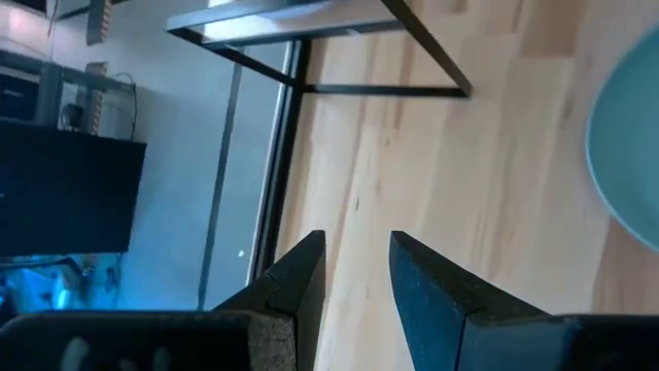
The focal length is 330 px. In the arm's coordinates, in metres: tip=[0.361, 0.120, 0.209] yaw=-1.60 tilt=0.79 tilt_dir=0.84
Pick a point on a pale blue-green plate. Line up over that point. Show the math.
Pale blue-green plate: at (623, 123)
Going straight down, the gripper lands at: (503, 237)
Offset right in the image ~ 0.084 m
Offset up in the image ~ 0.079 m
Image right, in the arm's axes = (cos(yaw), sin(yaw)) = (cos(-1.60), sin(-1.60)) = (-0.029, -1.000)
Image up, in the arm's axes = (-sin(yaw), cos(yaw)) = (1.000, -0.029)
Move = offset right * image right + offset up * image up = 0.084 * (-0.029, -1.000) + 0.079 * (1.000, -0.029) = (0.077, -0.086) m
Goal = tip + move = (0.361, 0.120) + (0.077, -0.086) = (0.438, 0.034) m
Length of the move = sqrt(0.077**2 + (-0.086)**2) = 0.115 m
Lined up already (within 0.02 m)? 0.115 >= 0.02, so no
